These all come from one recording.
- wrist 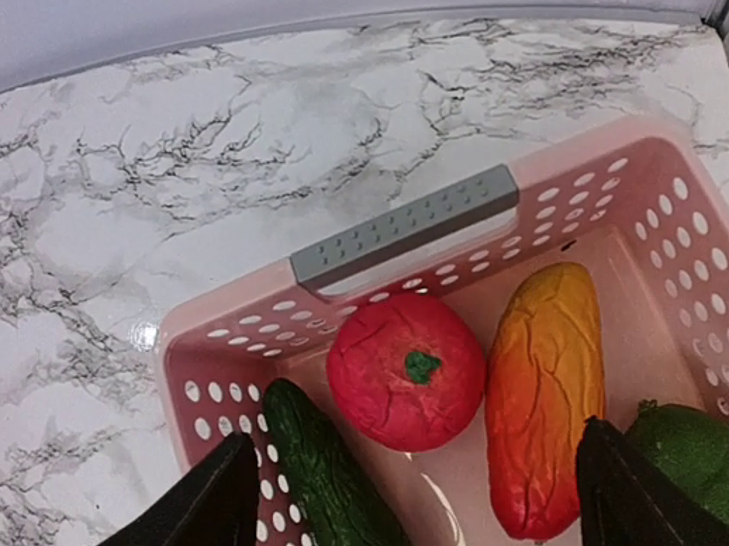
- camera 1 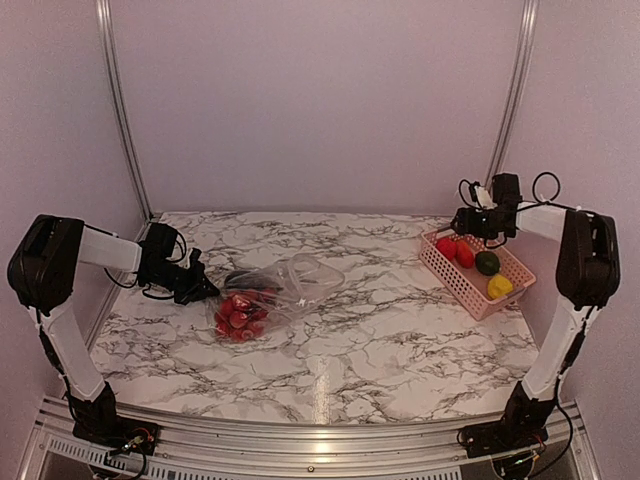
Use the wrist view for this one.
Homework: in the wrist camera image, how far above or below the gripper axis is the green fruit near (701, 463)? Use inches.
2.2 down
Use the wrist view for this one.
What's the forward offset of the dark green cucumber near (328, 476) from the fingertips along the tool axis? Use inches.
1.9
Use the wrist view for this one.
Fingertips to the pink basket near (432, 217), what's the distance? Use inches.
3.2
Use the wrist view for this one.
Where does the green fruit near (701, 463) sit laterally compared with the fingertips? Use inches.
4.2 right
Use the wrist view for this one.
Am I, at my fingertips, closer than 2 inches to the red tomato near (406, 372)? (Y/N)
N
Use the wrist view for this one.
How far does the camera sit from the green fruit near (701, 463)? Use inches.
5.5
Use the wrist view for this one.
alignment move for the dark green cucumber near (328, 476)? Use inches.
1.3 left and 3.2 down
